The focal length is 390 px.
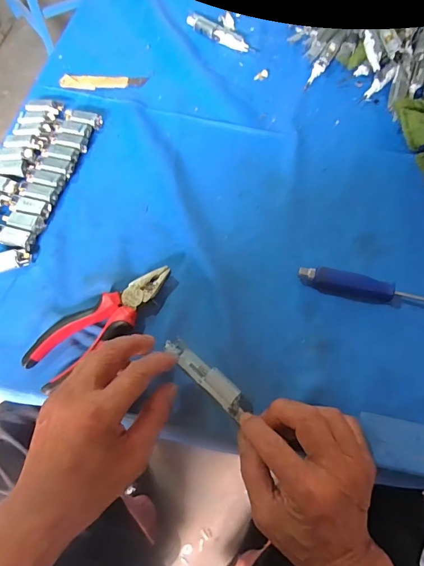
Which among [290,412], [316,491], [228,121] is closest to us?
[316,491]

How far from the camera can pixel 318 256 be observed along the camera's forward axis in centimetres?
40.6

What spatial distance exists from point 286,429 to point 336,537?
0.254 feet

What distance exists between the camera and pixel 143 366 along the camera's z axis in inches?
11.43

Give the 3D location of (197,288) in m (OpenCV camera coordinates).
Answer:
(-0.015, 0.006, 0.394)

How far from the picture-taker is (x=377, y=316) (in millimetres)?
378

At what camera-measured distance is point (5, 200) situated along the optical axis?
0.443 meters

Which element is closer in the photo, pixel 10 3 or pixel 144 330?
pixel 144 330

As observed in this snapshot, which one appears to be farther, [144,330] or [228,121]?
[228,121]

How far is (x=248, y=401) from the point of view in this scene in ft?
1.144

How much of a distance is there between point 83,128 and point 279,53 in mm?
290

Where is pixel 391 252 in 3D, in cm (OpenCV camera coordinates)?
(18.7, -3.2, 40.8)

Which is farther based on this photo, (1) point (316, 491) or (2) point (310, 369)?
(2) point (310, 369)

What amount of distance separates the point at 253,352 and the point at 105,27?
527 mm

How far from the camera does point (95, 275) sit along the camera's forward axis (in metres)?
0.403

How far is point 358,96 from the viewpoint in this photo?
19.96 inches

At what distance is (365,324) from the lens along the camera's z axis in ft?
1.235

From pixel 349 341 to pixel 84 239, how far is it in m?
0.292

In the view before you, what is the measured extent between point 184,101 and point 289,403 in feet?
1.320

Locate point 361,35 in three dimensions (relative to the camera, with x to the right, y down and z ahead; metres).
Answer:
(0.199, -0.329, 0.520)

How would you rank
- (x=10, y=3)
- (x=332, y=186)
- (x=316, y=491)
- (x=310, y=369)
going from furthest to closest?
(x=10, y=3) → (x=332, y=186) → (x=310, y=369) → (x=316, y=491)

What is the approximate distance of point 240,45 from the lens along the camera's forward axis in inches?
21.36

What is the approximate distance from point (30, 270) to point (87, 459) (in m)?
0.223
